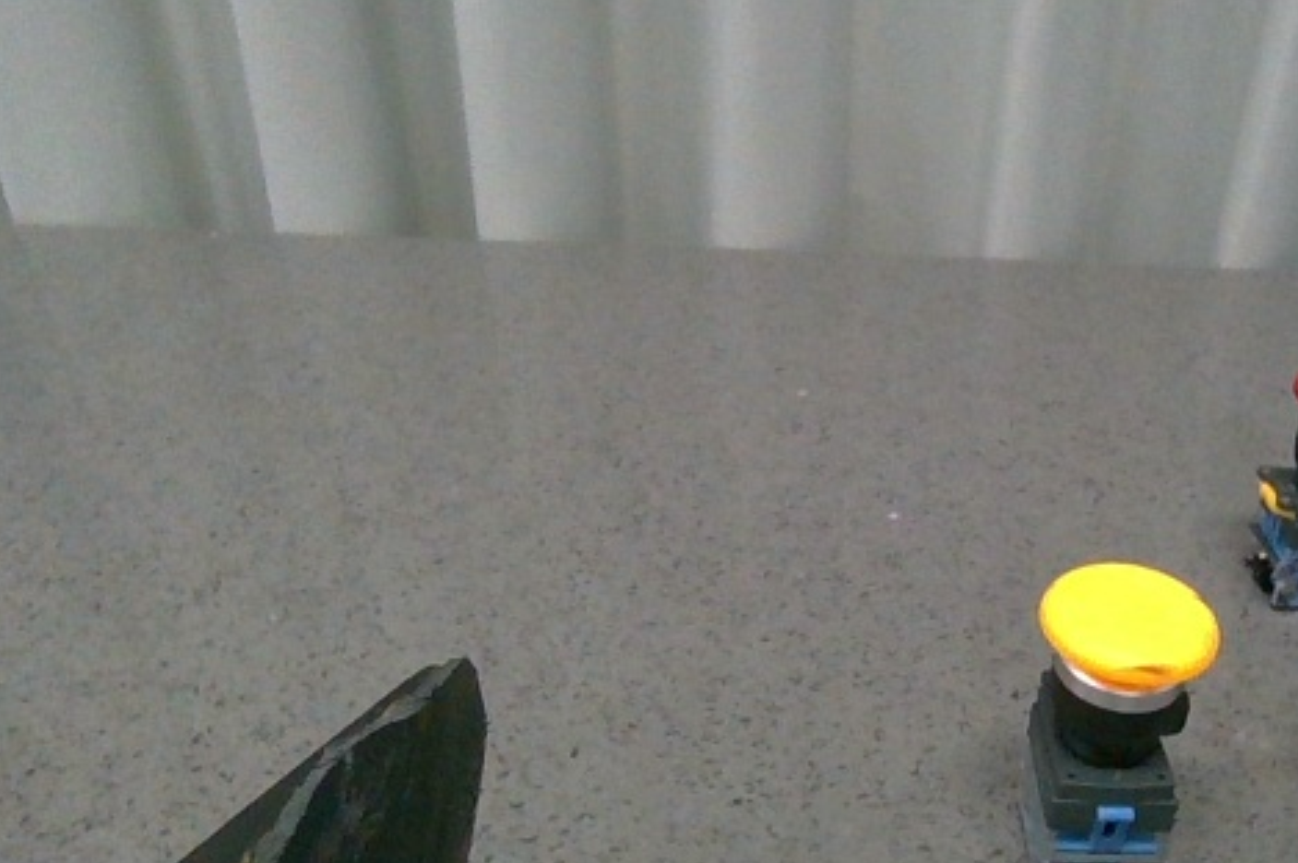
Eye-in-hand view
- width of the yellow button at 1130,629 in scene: 3.7 cm
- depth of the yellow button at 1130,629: 23.6 cm
